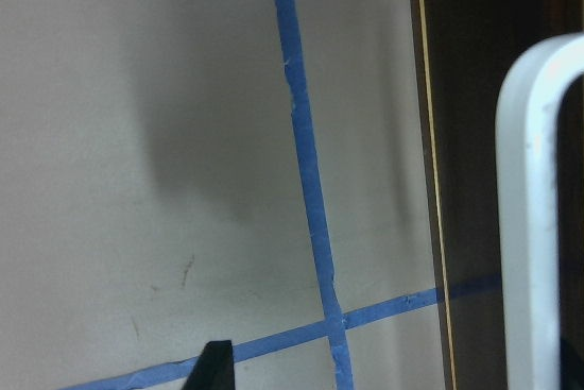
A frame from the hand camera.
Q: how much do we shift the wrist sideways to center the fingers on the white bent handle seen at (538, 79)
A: For the white bent handle seen at (538, 79): 1.4 inches to the right.
